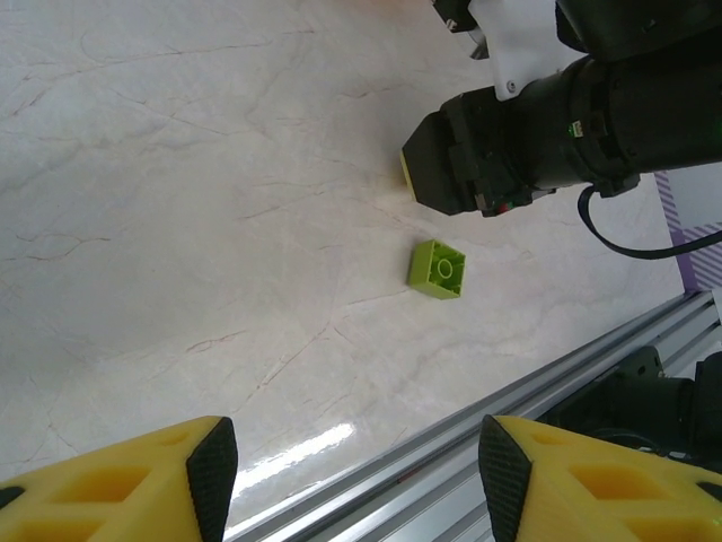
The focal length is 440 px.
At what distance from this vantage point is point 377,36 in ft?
1.089

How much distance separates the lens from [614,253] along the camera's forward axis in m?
0.475

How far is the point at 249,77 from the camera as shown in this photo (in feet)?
0.878

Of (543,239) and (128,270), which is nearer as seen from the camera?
(128,270)

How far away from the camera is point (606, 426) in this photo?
1.289ft

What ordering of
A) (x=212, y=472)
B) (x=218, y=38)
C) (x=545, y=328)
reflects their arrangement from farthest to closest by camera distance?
(x=545, y=328), (x=218, y=38), (x=212, y=472)

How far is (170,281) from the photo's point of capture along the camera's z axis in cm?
22.5

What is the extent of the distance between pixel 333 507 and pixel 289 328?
0.352ft

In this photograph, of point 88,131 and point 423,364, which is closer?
point 88,131

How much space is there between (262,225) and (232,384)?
0.090m

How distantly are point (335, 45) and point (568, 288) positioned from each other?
296 millimetres

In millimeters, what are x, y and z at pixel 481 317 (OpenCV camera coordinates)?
(98, 35, 344)

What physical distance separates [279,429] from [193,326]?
7.3cm

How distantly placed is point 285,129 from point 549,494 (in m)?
0.255

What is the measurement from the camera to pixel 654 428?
0.363 m

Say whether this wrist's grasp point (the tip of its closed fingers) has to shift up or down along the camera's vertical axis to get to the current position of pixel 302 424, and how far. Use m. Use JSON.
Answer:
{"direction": "down", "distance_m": 0.051}

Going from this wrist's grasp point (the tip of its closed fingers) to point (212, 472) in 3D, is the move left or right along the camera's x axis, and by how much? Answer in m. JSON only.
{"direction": "left", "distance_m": 0.026}

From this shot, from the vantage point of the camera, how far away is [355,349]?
278 millimetres

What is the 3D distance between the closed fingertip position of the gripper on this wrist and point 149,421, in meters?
0.156

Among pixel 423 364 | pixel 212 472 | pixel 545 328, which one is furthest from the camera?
pixel 545 328

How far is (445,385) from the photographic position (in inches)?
12.34

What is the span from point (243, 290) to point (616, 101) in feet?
0.649

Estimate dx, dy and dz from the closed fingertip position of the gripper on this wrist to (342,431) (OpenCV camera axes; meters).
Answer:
(-0.008, 0.060, 0.171)

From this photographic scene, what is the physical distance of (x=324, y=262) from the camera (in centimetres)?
27.6

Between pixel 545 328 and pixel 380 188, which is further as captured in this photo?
pixel 545 328

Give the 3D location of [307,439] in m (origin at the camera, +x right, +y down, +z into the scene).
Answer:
(-0.027, 0.095, 0.251)

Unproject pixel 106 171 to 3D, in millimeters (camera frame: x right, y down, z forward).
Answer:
(-122, -50, 216)
